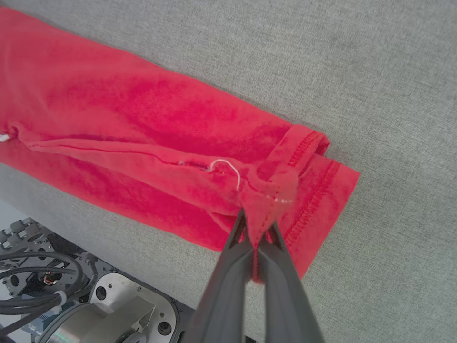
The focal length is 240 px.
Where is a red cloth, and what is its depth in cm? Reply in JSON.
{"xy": [120, 127], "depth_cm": 16.8}
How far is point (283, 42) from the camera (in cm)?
15.7
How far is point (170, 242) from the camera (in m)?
0.20
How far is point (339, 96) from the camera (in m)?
0.15
